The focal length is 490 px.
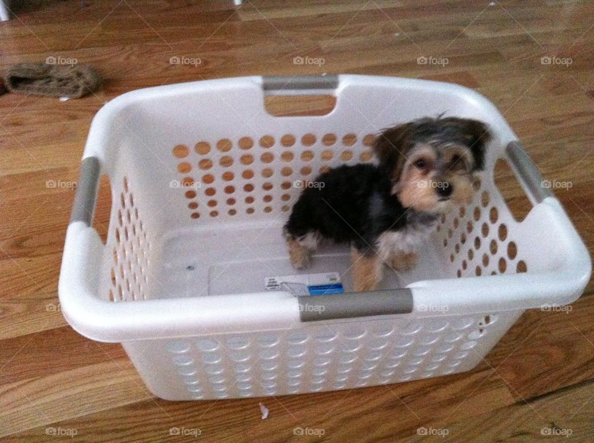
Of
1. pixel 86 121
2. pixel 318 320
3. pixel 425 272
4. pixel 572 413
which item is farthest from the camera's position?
pixel 86 121

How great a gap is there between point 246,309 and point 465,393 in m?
0.64

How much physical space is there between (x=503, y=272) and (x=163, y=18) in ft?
5.47

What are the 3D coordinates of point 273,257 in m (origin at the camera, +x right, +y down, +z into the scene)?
(-0.06, 0.09, 1.31)

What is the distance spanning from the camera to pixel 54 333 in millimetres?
1122

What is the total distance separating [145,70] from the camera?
5.89 feet

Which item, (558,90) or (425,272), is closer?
(425,272)

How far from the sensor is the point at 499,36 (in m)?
2.08

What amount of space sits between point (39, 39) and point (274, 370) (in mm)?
1651

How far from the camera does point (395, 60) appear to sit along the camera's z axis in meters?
1.91

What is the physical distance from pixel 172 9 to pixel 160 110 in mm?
1216

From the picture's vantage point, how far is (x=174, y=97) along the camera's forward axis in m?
1.06

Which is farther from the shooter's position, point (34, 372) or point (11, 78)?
point (11, 78)

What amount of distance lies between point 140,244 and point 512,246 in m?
0.83

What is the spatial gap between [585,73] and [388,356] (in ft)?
5.26

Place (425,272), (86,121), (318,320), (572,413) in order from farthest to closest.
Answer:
1. (86,121)
2. (425,272)
3. (572,413)
4. (318,320)

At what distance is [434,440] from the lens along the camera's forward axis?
1.01m

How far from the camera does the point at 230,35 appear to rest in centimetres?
198

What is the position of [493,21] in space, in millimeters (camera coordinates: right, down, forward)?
(859, -874, 2160)

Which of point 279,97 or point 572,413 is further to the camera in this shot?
point 279,97

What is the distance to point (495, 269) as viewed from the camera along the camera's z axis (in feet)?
3.53

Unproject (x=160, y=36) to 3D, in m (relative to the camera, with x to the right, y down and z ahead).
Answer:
(-0.54, -0.73, 1.94)

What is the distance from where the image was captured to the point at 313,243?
47.8 inches
